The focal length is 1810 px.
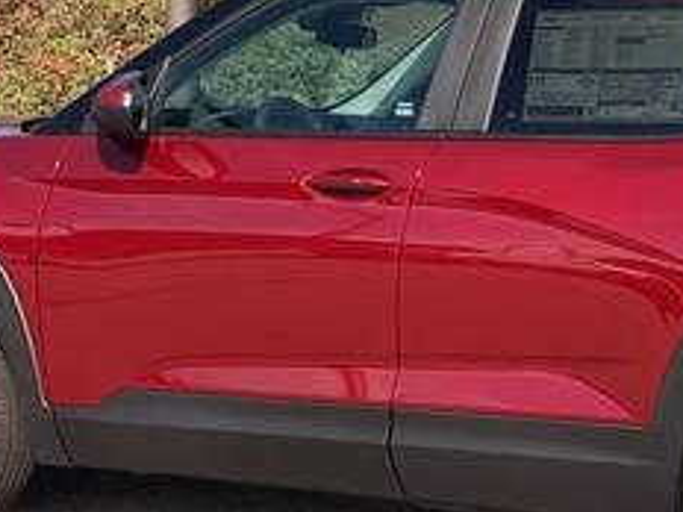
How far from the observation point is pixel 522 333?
4474 millimetres

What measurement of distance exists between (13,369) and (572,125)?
1770 mm

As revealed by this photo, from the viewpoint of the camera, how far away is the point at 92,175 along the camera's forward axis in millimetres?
5088

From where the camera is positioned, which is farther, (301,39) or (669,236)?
(301,39)

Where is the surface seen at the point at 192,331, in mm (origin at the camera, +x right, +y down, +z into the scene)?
(-395, 202, 4912)

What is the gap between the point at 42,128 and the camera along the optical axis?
532cm

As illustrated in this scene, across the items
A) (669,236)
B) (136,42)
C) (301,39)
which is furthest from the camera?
(136,42)

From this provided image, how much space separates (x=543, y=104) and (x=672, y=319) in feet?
2.29

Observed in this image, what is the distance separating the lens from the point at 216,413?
193 inches

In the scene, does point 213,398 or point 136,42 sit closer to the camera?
point 213,398

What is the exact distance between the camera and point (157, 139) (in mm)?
5029

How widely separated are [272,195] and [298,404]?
55 centimetres

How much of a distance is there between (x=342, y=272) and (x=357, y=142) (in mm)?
349

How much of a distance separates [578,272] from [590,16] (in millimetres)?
708

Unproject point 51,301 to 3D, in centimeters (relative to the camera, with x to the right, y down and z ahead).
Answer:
(-79, 13, 511)

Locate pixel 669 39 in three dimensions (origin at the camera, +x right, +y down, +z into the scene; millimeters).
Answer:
(825, -546, 4530)

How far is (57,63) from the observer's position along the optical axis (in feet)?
59.0

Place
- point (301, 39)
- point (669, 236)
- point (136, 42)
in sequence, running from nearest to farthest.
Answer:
point (669, 236)
point (301, 39)
point (136, 42)

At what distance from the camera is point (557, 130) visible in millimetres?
4559

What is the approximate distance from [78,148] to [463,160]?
118 centimetres

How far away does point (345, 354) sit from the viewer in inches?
186

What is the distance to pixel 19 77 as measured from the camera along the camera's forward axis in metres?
17.9
